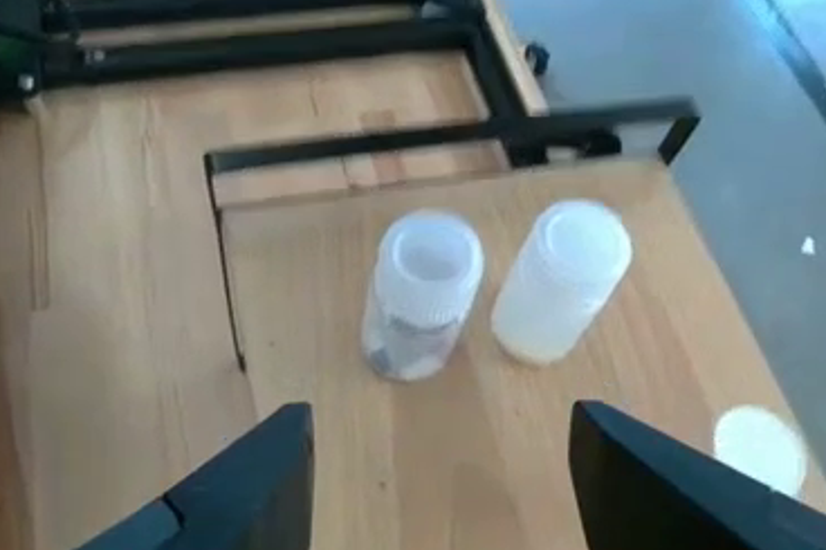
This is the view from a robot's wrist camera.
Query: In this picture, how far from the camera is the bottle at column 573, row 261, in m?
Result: 0.228 meters
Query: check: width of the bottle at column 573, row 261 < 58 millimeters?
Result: yes
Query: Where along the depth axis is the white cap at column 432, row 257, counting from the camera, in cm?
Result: 22.2 centimeters
